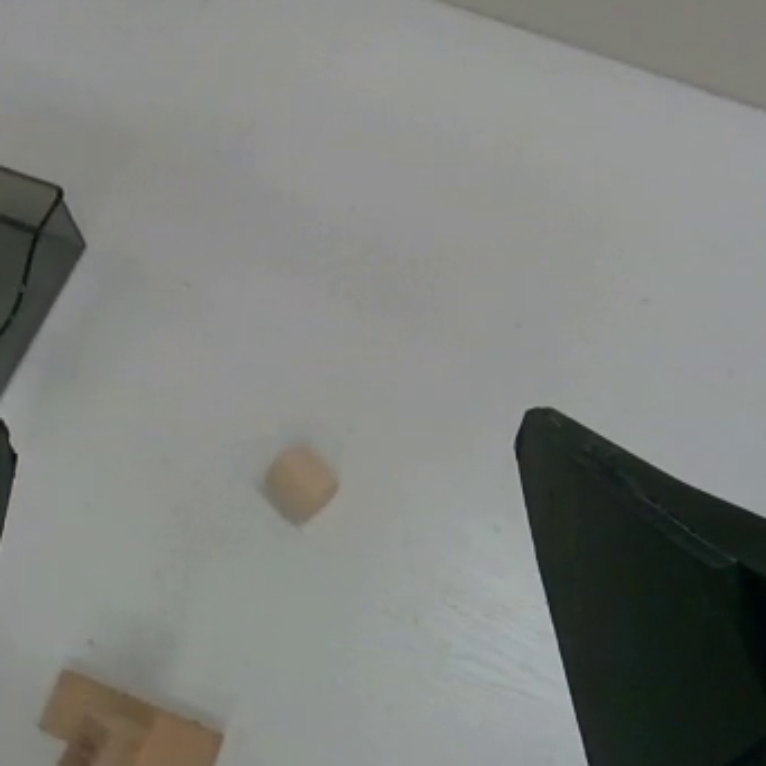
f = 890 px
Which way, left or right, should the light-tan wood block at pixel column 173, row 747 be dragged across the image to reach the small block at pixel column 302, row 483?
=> Right
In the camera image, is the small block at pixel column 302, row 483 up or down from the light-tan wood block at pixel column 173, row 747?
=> Up
